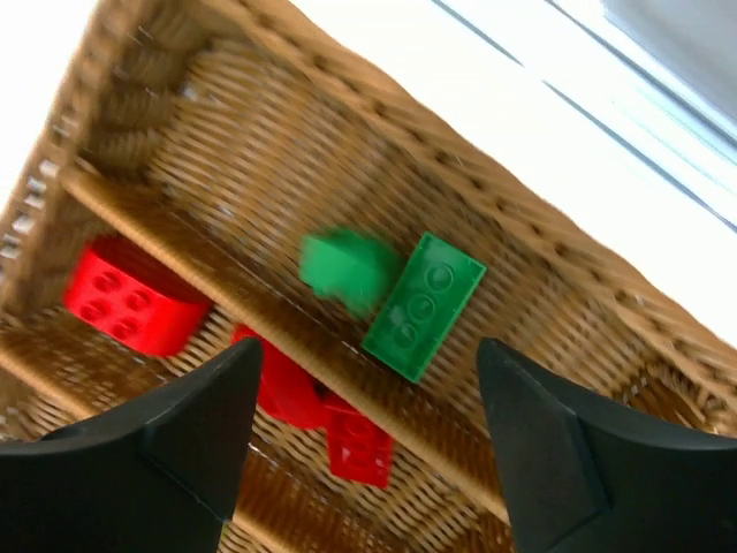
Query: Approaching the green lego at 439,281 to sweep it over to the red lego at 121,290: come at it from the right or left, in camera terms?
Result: right
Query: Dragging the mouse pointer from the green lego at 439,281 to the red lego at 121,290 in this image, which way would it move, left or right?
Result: left
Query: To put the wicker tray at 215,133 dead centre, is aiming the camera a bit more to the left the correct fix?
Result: yes
